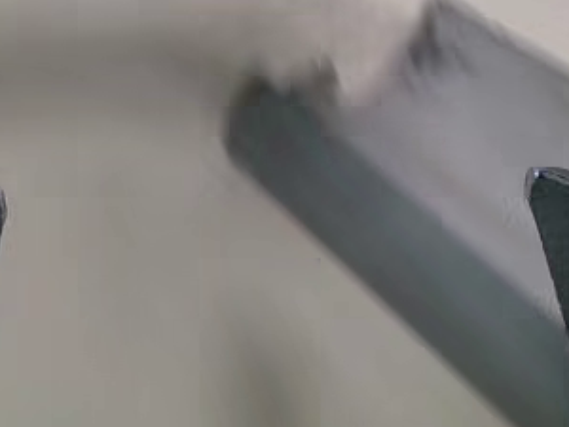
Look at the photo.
From the viewpoint of this photo, the surface at (440, 382) is 228 millimetres away.
Along the optical axis, the surface at (277, 120) lies beyond the surface at (264, 397) by 60 millimetres.
Comparing the surface at (562, 222) and the surface at (241, 221), the smaller distance from the camera belongs to the surface at (562, 222).
From the lens, the surface at (272, 247) is about 253 millimetres away.
The surface at (325, 302) lies at roughly 241 millimetres from the camera.
